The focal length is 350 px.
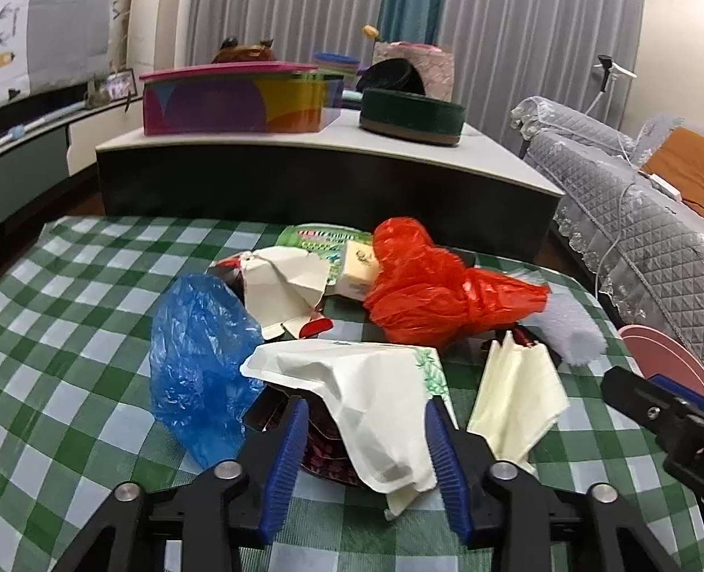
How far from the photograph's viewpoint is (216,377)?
0.536 feet

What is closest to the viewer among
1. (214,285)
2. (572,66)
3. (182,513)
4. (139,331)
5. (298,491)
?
(182,513)

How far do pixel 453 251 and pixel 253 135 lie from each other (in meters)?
0.26

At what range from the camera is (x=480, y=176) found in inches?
13.56

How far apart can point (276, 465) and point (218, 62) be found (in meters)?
0.56

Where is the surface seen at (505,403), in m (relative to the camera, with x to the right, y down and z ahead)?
(0.092, 0.069, 0.185)

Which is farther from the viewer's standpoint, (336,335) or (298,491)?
(336,335)

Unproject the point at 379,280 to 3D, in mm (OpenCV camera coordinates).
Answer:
(18, -3, 230)

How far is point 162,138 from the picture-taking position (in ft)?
1.18

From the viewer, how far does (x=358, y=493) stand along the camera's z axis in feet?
0.53

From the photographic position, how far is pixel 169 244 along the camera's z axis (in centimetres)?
34.1

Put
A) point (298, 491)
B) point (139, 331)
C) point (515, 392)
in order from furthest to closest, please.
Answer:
point (139, 331) → point (515, 392) → point (298, 491)

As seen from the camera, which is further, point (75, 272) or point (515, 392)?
point (75, 272)

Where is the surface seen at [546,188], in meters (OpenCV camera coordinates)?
(0.219, -0.116, 0.344)

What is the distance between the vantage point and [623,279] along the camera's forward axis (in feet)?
2.50

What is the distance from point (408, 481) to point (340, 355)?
0.06m

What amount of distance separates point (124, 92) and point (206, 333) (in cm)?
183.3

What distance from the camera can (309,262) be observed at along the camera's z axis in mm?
268

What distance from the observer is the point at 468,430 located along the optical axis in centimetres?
17.9

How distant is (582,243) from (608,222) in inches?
5.81

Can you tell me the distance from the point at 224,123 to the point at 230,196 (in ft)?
0.30

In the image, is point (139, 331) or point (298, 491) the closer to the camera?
point (298, 491)

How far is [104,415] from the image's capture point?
171 mm
